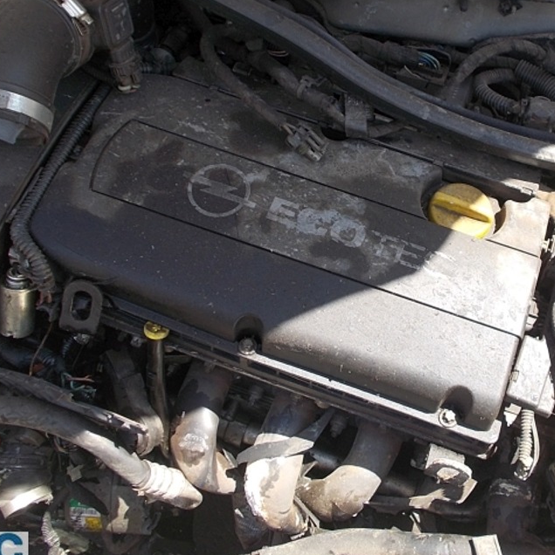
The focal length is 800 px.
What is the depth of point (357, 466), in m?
0.708
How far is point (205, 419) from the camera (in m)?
0.789
